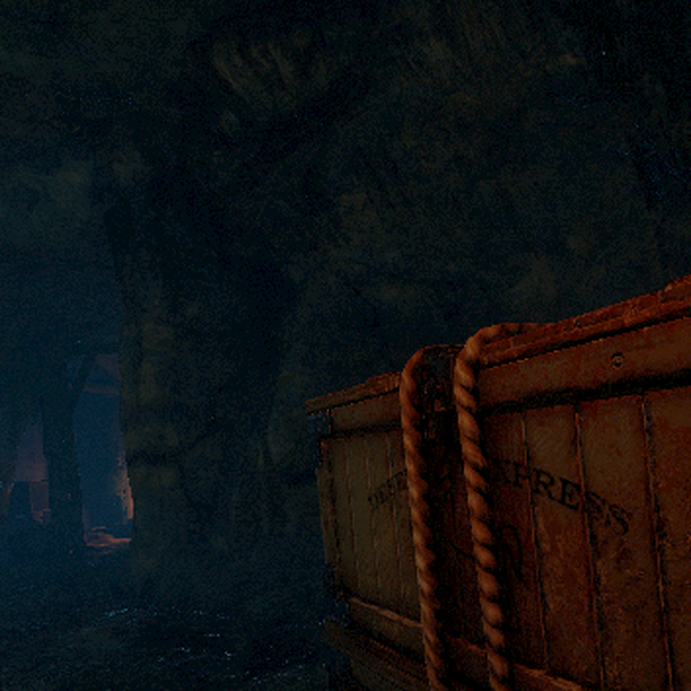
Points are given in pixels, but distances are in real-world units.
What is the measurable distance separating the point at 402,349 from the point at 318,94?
8.47ft

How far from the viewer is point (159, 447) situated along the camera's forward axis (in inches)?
280

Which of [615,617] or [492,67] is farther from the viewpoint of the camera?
[492,67]

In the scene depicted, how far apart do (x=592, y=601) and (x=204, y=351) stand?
22.2 ft

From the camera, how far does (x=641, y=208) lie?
17.7ft

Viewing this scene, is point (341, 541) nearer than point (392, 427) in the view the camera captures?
No

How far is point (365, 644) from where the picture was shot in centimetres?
201

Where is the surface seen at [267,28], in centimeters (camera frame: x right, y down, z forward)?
(-59, -253, 575)

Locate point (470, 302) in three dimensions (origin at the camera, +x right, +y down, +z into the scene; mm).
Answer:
(1405, -443, 6937)

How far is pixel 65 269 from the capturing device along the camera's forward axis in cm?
987

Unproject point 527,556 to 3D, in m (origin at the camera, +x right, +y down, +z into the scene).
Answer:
(0.41, 0.47, 1.30)

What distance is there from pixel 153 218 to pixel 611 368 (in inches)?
277

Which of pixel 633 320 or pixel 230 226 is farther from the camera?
pixel 230 226

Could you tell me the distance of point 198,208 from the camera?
7542 millimetres

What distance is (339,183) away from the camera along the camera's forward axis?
666 centimetres

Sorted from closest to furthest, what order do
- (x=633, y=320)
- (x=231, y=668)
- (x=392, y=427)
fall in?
(x=633, y=320), (x=392, y=427), (x=231, y=668)

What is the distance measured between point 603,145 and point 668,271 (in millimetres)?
1216

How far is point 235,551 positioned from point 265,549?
1.04 ft

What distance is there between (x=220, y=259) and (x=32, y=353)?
7.04m

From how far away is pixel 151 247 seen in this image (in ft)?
24.5

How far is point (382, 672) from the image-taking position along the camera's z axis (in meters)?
1.88

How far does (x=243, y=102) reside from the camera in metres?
6.23

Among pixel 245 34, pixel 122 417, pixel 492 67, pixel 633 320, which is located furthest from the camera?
pixel 122 417
